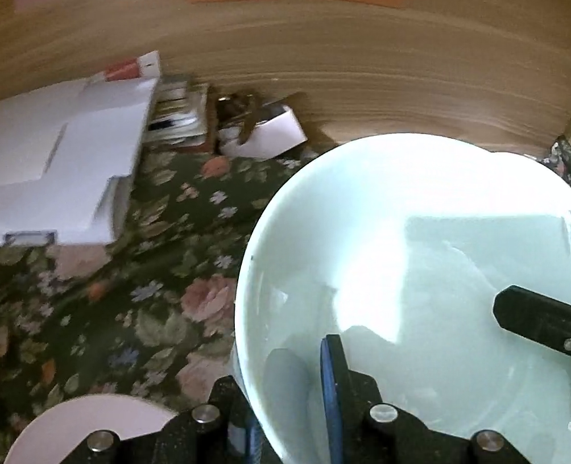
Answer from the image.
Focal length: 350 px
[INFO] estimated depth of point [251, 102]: 29.4 cm
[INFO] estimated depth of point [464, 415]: 11.5 cm
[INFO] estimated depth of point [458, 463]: 5.7 cm
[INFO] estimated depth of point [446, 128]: 39.6 cm
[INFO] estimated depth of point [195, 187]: 25.7 cm
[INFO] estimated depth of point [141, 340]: 25.0 cm
